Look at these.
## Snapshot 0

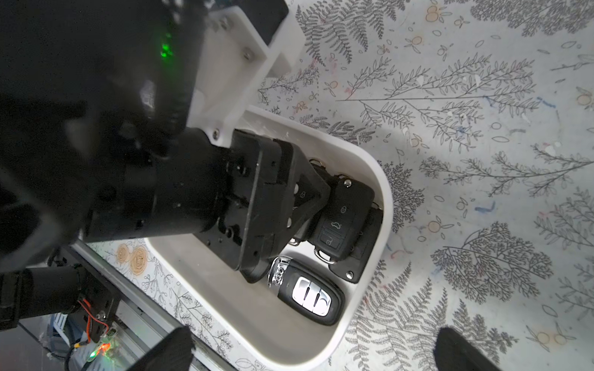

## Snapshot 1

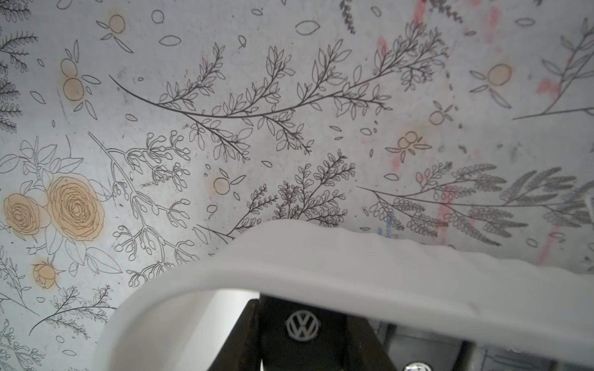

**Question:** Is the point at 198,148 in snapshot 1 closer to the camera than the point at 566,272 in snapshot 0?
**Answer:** Yes

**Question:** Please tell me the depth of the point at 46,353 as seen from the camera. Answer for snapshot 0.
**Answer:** 16.6 inches

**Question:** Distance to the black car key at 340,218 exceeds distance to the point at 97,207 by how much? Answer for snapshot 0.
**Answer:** 4.1 inches

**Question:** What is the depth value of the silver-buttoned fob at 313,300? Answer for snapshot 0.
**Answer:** 8.7 inches

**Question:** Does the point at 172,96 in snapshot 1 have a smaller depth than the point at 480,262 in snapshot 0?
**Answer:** Yes

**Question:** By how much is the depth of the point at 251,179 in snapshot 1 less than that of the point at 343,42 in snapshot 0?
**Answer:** 6.7 inches

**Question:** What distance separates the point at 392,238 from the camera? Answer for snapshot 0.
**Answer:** 8.5 inches

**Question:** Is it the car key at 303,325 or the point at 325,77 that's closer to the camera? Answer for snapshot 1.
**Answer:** The car key at 303,325

